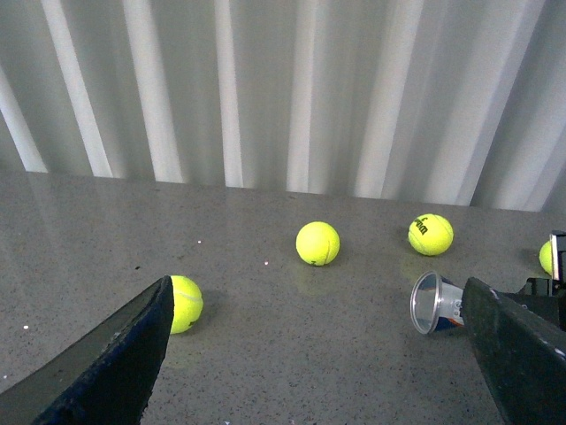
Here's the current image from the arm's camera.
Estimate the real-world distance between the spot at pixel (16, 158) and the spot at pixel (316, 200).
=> around 0.678 meters
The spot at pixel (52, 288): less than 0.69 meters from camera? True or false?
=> true
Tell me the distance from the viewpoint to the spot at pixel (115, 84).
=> around 0.705 meters
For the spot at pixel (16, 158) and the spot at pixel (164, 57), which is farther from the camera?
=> the spot at pixel (16, 158)
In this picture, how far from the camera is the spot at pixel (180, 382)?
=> around 0.372 meters
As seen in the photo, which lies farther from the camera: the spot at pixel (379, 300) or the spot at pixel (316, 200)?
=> the spot at pixel (316, 200)
